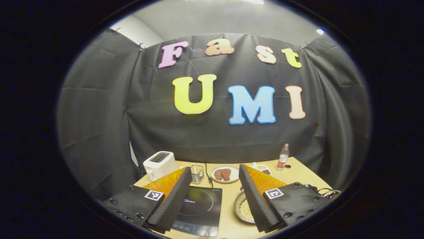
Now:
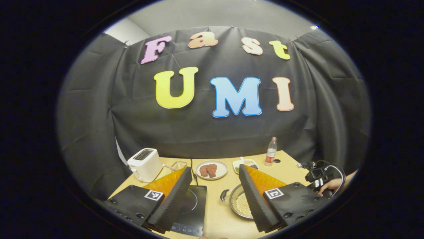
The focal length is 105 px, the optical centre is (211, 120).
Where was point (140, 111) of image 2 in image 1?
[157, 114]
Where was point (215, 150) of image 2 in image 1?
[230, 155]
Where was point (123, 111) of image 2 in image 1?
[139, 113]
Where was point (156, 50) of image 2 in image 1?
[173, 55]
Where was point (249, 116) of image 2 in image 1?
[263, 124]
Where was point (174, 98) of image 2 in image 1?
[193, 104]
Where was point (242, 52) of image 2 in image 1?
[257, 61]
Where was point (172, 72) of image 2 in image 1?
[191, 78]
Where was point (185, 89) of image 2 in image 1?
[204, 96]
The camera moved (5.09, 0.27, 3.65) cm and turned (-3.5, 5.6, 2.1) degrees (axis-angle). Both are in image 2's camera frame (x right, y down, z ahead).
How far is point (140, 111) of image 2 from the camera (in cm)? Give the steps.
In image 1: (157, 114)
Lens distortion: too large to triangulate
Depth ≈ 75.1 cm
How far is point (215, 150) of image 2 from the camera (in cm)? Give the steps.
In image 1: (230, 155)
Lens distortion: too large to triangulate
Depth ≈ 82.0 cm
